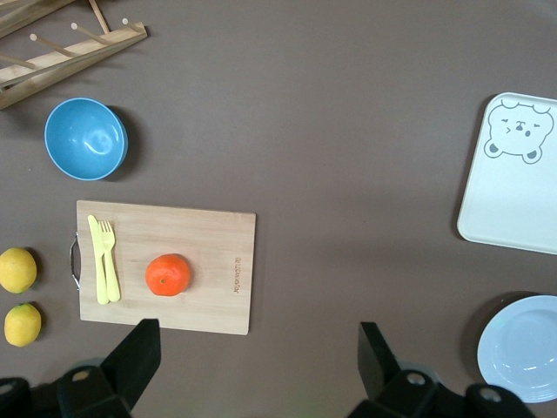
**Question:** Need depth of the board @ column 218, row 235 from the camera. Measure in centimeters. Format: JSON
**Answer:** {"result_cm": 62.1}

**Question:** How far off is the orange @ column 168, row 274 from whoever took this picture? Measure in centimeters. Format: JSON
**Answer:** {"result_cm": 58.0}

**Question:** What is the depth value of the blue bowl @ column 85, row 138? Measure in centimeters. Format: JSON
**Answer:** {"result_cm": 58.9}

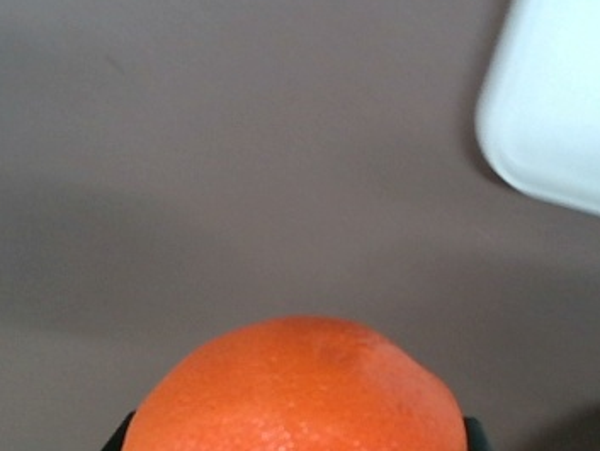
**Question:** Need depth of point column 41, row 361 from the camera. Measure in centimeters. Format: JSON
**Answer:** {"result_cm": 34.7}

**Question:** How far off is point column 0, row 118 from whoever took this picture? Measure in centimeters. Format: JSON
**Answer:** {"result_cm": 31.4}

**Question:** What is the depth value of point column 283, row 344? Measure in centimeters. Format: JSON
**Answer:** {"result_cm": 13.5}

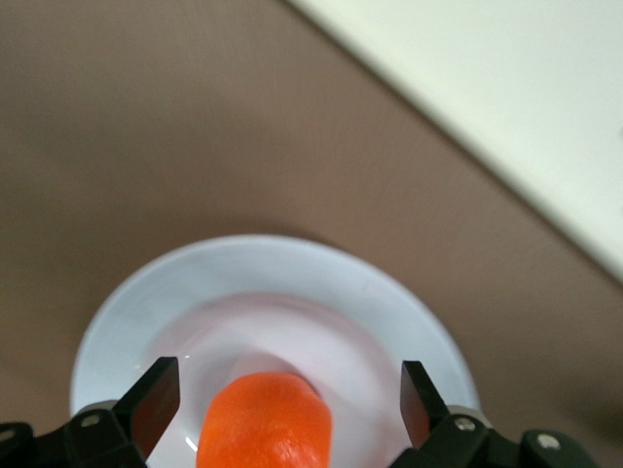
**Question:** Need depth of the orange @ column 265, row 424 from the camera. Measure in centimeters. Format: JSON
**Answer:** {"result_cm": 17.0}

**Question:** How far off is point column 523, row 137 from whoever took this picture? Measure in centimeters. Format: JSON
**Answer:** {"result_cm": 18.5}

**Question:** What is the depth value of point column 604, row 74? Measure in centimeters. Format: JSON
**Answer:** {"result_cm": 17.8}

